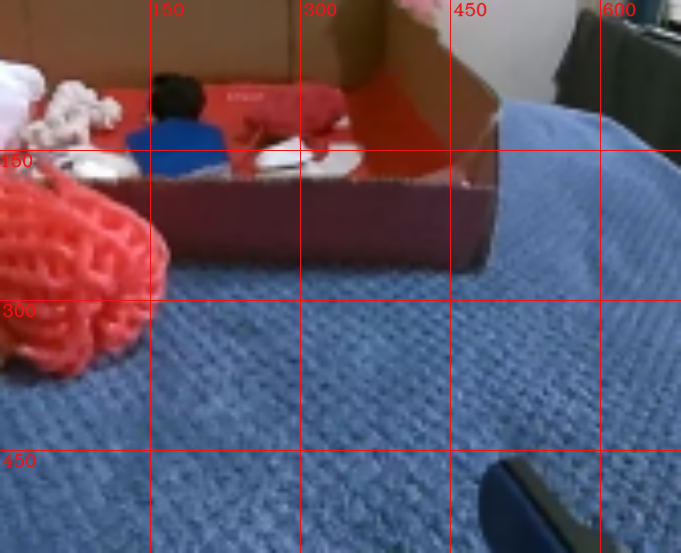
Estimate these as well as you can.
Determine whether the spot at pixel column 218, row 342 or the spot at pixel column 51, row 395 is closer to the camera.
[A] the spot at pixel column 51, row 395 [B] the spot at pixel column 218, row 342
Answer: [A]
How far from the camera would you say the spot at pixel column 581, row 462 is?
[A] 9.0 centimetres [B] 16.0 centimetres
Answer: [B]
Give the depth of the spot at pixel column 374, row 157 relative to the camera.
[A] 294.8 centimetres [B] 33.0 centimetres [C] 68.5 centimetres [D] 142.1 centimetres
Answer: [B]
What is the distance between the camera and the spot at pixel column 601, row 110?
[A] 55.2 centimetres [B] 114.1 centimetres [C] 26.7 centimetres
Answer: [B]
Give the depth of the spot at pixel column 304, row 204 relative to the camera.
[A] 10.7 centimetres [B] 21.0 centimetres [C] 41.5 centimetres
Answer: [B]
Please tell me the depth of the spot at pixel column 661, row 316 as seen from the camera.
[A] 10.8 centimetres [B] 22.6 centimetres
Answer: [B]
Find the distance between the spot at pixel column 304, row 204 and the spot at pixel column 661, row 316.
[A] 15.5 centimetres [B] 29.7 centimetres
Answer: [A]
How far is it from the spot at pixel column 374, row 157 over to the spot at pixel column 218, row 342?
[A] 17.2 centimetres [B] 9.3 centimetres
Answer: [A]
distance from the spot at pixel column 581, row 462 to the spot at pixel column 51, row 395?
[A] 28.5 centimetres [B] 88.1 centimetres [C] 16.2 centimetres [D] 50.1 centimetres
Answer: [C]
